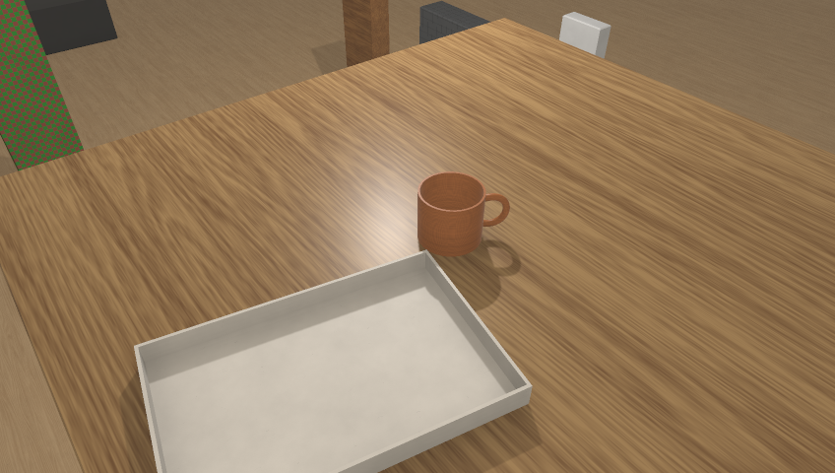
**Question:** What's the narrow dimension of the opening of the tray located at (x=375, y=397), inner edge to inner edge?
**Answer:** 232mm

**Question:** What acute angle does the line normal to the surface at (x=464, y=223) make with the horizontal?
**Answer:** 0 degrees

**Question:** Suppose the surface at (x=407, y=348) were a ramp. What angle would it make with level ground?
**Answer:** 0 degrees

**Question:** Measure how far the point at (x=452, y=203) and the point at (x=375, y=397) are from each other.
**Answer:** 334mm

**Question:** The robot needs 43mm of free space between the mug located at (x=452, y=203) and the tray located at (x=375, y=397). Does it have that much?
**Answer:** no

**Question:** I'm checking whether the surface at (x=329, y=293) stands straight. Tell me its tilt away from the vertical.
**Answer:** 0 degrees

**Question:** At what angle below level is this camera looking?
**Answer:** 40 degrees

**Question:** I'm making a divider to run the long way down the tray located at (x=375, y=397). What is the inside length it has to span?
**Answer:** 356mm

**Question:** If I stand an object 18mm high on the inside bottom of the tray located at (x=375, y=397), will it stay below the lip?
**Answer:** yes

